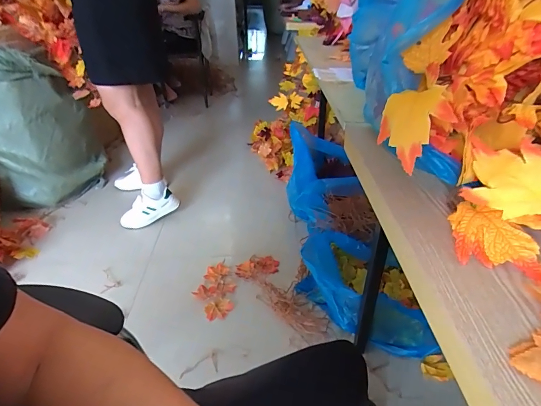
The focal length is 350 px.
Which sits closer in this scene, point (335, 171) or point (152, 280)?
point (152, 280)

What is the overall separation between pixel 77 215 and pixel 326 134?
1.326 meters

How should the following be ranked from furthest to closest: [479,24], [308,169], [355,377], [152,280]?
[308,169], [152,280], [355,377], [479,24]

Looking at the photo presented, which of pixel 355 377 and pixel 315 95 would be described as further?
pixel 315 95

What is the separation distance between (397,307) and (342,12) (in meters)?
1.058

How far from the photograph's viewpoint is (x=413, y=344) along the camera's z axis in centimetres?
101.8

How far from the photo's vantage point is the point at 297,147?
5.121 feet

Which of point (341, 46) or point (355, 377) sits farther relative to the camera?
point (341, 46)

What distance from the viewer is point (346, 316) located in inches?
40.54

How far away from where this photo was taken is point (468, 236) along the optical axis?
12.36 inches

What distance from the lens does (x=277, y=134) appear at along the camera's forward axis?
214.3cm

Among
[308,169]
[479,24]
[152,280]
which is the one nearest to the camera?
[479,24]

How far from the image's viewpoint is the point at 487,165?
0.341m

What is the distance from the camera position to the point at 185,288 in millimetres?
1319

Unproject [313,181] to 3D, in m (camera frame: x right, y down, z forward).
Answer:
(0.196, -0.097, 1.554)

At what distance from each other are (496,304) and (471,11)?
0.314 metres

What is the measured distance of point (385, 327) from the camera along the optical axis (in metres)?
1.031

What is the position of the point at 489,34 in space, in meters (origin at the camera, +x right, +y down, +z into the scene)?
(0.243, -0.187, 0.367)

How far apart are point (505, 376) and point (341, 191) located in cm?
129.9

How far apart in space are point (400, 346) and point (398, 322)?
86mm

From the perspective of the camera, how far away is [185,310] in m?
1.235

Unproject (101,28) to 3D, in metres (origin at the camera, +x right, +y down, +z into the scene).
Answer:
(-0.642, -0.668, 1.375)

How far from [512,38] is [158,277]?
1.347m
